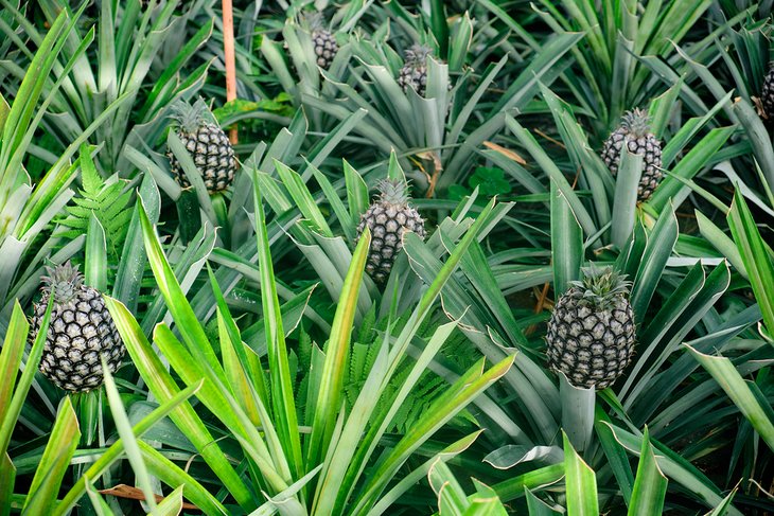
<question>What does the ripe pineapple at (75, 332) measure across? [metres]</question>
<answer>0.12 m</answer>
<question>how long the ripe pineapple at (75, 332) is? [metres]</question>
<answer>0.19 m</answer>
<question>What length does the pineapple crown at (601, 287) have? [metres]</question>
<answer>0.08 m</answer>
